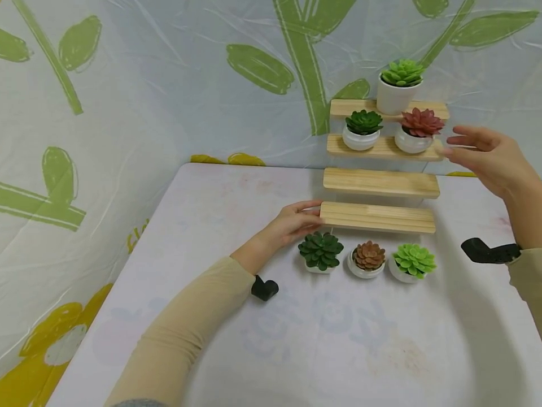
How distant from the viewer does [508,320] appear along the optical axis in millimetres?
378

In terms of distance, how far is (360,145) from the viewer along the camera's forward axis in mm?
431

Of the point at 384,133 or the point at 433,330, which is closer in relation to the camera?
the point at 433,330

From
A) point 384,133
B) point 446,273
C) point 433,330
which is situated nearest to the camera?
point 433,330

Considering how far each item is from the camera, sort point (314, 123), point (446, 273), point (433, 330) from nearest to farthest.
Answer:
point (433, 330)
point (446, 273)
point (314, 123)

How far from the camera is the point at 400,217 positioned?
0.452 metres

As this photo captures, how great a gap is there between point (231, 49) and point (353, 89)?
0.220m

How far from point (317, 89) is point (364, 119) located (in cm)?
11.8

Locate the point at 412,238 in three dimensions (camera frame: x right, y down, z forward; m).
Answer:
(0.274, 0.074, 0.491)

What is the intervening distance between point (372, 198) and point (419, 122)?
155 millimetres

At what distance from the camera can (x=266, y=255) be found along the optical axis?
1.343 feet

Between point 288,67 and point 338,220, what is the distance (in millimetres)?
299

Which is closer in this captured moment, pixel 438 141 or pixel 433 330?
pixel 433 330

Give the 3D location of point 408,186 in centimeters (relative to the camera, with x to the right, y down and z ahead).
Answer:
(24.0, -3.2, 44.3)

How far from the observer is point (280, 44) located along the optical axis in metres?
0.414

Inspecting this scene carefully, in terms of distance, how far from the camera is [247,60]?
43.7 centimetres

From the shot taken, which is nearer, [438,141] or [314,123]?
[438,141]

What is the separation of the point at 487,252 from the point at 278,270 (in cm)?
31.5

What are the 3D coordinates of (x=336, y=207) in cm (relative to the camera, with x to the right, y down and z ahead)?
(12.3, 0.7, 48.6)

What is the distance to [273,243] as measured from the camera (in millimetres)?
419

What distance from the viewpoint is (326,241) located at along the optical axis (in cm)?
42.1

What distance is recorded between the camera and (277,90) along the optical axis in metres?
0.481

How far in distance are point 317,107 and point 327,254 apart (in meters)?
0.308
